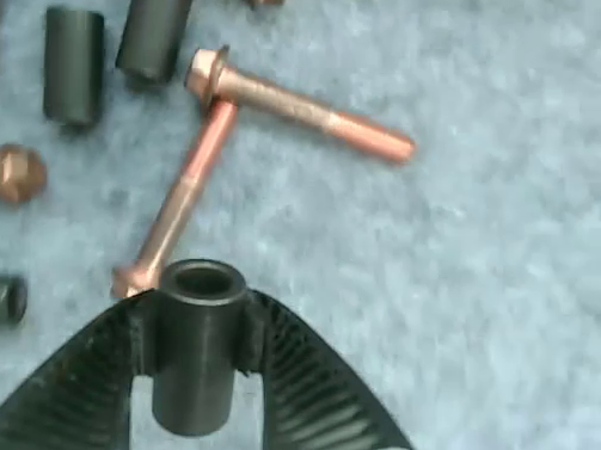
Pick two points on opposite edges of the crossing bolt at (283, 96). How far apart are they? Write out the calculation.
Real size ≈ 6.1 cm
Edge pixels: (190, 68), (380, 125)
Size in pixels = √((380 − 190)² + (125 − 68)²) = 198 px
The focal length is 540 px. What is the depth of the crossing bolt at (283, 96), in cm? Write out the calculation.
Distance from the camera = focal length × real size ÷ size in pixels = 540 × 6.1 ÷ 198 = 16.6 cm
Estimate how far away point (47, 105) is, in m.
0.16
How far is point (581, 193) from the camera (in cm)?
17.4
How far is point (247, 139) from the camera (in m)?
0.18
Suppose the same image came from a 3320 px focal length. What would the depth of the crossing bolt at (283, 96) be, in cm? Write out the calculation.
Distance from the camera = focal length × real size ÷ size in pixels = 3320 × 6.1 ÷ 198 = 102.3 cm
